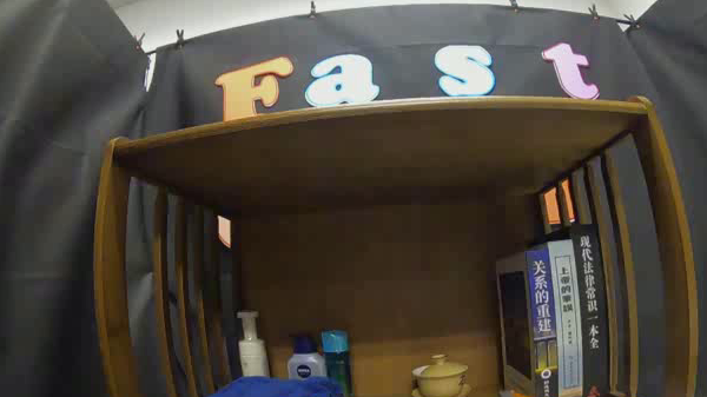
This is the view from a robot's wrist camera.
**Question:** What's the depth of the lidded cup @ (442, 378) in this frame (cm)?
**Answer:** About 49.1 centimetres from the camera.

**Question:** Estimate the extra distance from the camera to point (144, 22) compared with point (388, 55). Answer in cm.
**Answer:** Something like 25.6 centimetres.

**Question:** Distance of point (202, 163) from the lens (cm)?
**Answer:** Estimated at 41.2 centimetres.

